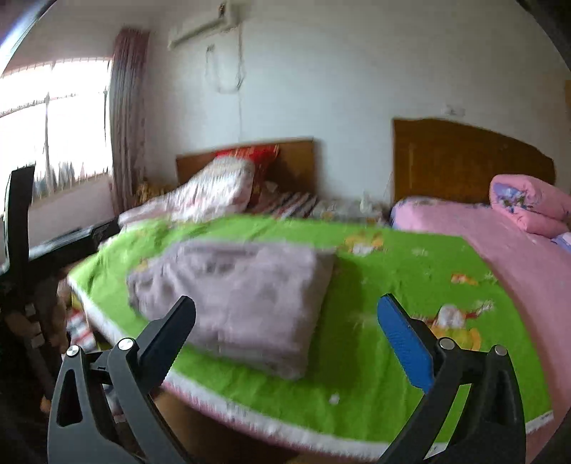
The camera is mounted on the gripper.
Seen from the camera, pixel (292, 120) lies at a depth of 1.6 m.
The camera sees pixel (202, 155) at a depth of 1.9 m.
From the look of it, pixel (250, 384) is 0.2 m from the camera.
The camera is separated from pixel (274, 60) by 1.4 m.
The depth of pixel (294, 265) is 0.3 m.
The depth at pixel (426, 247) is 0.5 m.
From the viewpoint of this photo, pixel (121, 162) is 1.7 m away.
